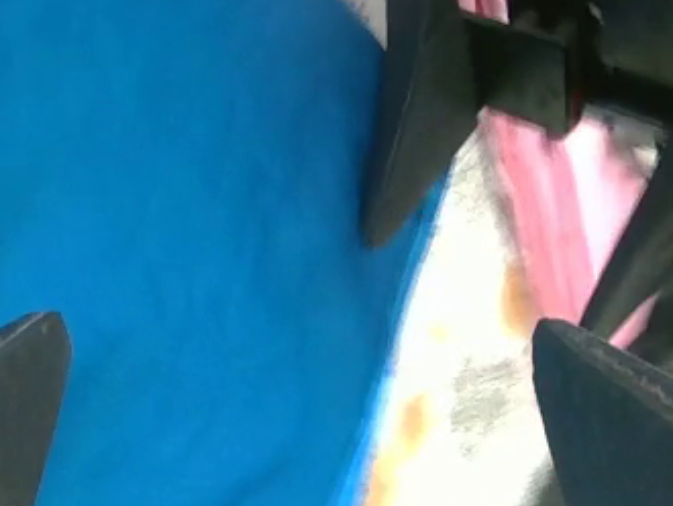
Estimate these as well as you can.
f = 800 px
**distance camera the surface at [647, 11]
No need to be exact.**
24 cm

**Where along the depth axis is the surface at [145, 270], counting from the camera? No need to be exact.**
24 cm

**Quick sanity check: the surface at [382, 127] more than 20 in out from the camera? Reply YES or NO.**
NO

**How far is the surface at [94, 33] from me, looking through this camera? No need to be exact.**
22 cm

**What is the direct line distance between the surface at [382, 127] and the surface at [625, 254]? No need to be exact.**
10 cm

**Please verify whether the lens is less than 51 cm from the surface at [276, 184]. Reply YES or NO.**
YES

